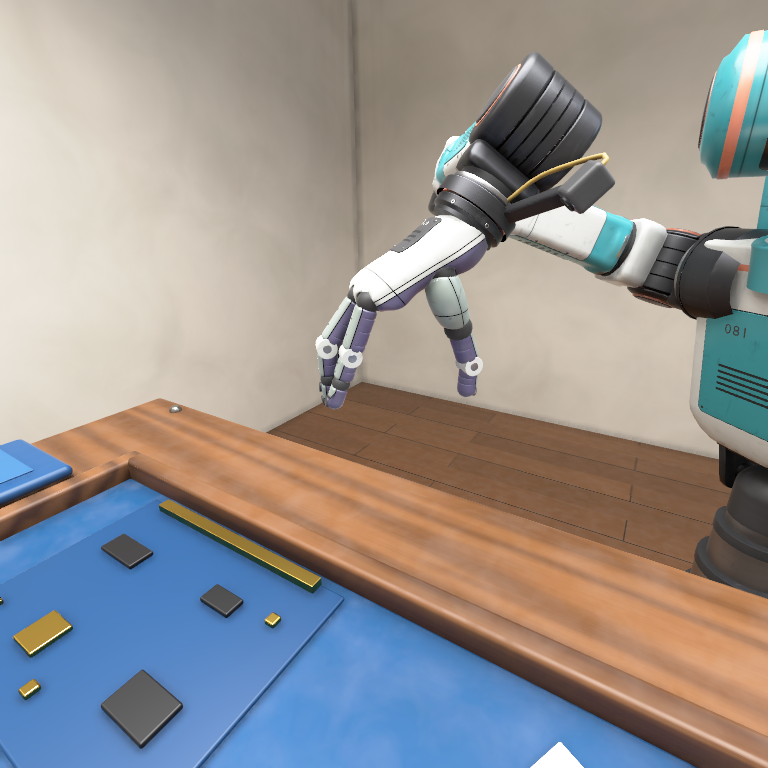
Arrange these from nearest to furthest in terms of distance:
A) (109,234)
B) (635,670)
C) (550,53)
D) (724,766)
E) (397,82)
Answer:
(724,766)
(635,670)
(109,234)
(550,53)
(397,82)

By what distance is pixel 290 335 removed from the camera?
2462mm

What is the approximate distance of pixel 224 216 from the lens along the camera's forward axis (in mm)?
1966

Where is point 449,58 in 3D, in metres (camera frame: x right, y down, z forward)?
(0.330, -1.640, 2.223)

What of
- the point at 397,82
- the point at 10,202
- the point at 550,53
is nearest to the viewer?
the point at 10,202

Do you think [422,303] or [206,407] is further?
[422,303]

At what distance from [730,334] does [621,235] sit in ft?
0.64

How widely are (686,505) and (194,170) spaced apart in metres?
2.43

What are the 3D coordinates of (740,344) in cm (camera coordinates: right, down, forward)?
(45.5, -5.0, 56.3)

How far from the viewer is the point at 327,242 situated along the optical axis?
2.58m

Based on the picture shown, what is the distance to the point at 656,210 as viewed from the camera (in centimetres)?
196.7

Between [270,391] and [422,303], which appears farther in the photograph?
[422,303]

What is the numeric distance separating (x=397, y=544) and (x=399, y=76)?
261.7cm

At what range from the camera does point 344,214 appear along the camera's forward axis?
2.67m

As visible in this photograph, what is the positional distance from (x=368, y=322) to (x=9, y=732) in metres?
0.41

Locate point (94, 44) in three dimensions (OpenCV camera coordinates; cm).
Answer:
(-94.3, -110.6, 143.7)

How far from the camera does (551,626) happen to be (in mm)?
425

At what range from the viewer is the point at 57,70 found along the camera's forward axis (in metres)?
1.37

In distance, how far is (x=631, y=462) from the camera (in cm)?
211.4

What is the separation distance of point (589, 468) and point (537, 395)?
1.852 ft

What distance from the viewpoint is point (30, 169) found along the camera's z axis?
1356mm

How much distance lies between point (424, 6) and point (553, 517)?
8.222 ft

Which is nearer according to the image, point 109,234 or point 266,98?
point 109,234
